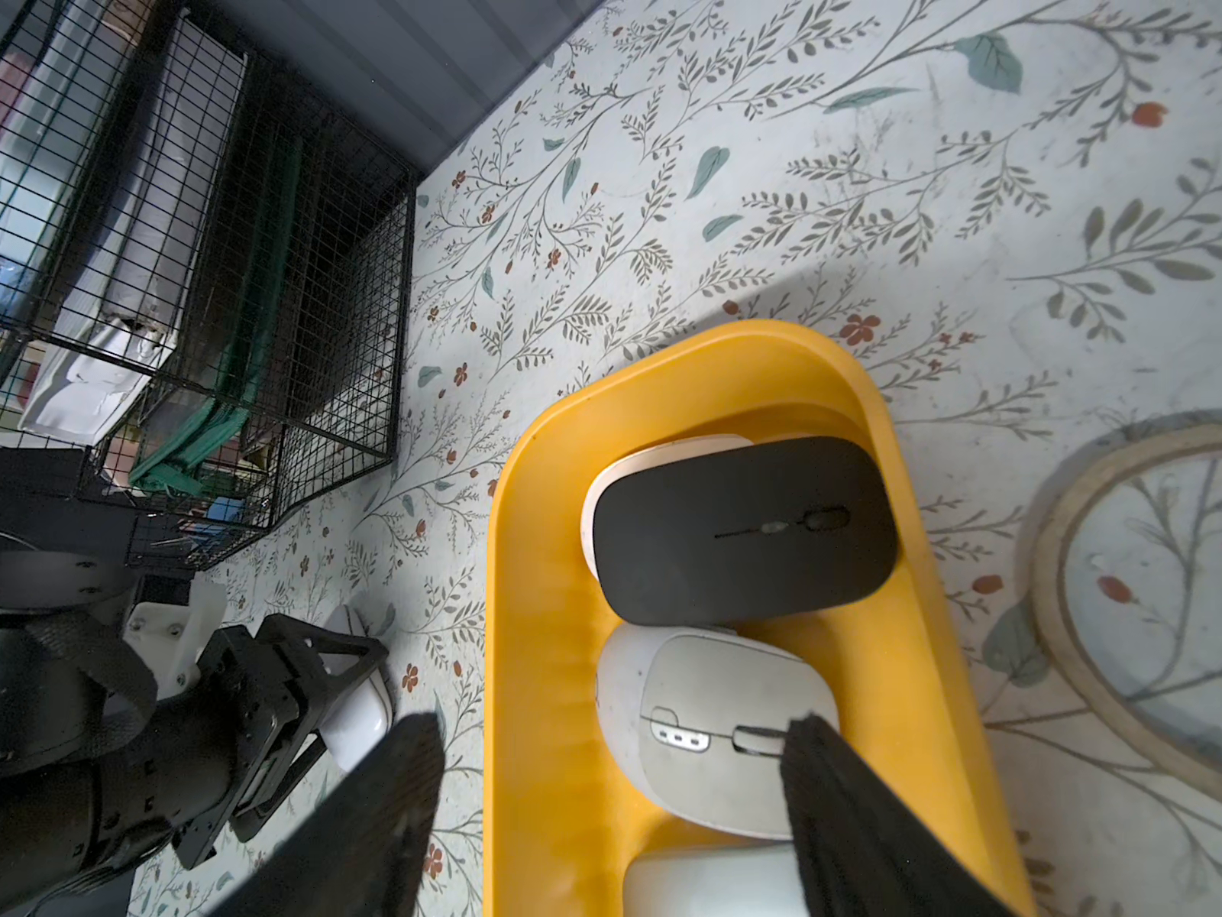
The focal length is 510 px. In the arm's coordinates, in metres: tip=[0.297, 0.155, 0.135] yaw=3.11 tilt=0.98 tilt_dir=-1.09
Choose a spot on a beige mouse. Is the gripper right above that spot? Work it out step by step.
Beige mouse: pixel (716, 730)
Spot straight below the gripper: (822, 696)
Gap right in the image ≈ -0.026 m
Gap up in the image ≈ -0.010 m
Image right, in the arm's axes = (cos(yaw), sin(yaw)) = (cos(3.11), sin(3.11)) = (-1.000, 0.032)
Image up, in the arm's axes = (-sin(yaw), cos(yaw)) = (-0.032, -1.000)
Move = gap right × image right + gap up × image up = -0.026 × (-1.000, 0.032) + (-0.010) × (-0.032, -1.000) = (0.026, 0.009) m
Goal = tip + move = (0.297, 0.155) + (0.026, 0.009) = (0.323, 0.164) m
Length of the move = √(0.026² + 0.009²) = 0.028 m
Lined up (within 0.02 m)? 0.028 ≥ 0.02, so no
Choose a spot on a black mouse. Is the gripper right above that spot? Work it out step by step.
Black mouse: pixel (738, 532)
Spot straight below the gripper: (822, 696)
Gap right in the image ≈ -0.009 m
Gap up in the image ≈ 0.052 m
Image right, in the arm's axes = (cos(yaw), sin(yaw)) = (cos(3.11), sin(3.11)) = (-1.000, 0.032)
Image up, in the arm's axes = (-sin(yaw), cos(yaw)) = (-0.032, -1.000)
Move = gap right × image right + gap up × image up = -0.009 × (-1.000, 0.032) + 0.052 × (-0.032, -1.000) = (0.007, -0.052) m
Goal = tip + move = (0.297, 0.155) + (0.007, -0.052) = (0.304, 0.103) m
Length of the move = √(0.007² + (-0.052)²) = 0.052 m
Lined up (within 0.02 m)? 0.052 ≥ 0.02, so no
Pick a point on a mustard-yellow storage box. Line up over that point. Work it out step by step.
Mustard-yellow storage box: pixel (540, 635)
Spot straight below the gripper: (822, 696)
Gap right in the image ≈ -0.108 m
Gap up in the image ≈ 0.021 m
Image right, in the arm's axes = (cos(yaw), sin(yaw)) = (cos(3.11), sin(3.11)) = (-1.000, 0.032)
Image up, in the arm's axes = (-sin(yaw), cos(yaw)) = (-0.032, -1.000)
Move = gap right × image right + gap up × image up = -0.108 × (-1.000, 0.032) + 0.021 × (-0.032, -1.000) = (0.107, -0.024) m
Goal = tip + move = (0.297, 0.155) + (0.107, -0.024) = (0.404, 0.131) m
Length of the move = √(0.107² + (-0.024)²) = 0.110 m
Lined up before the move (within 0.02 m)? 0.110 ≥ 0.02, so no
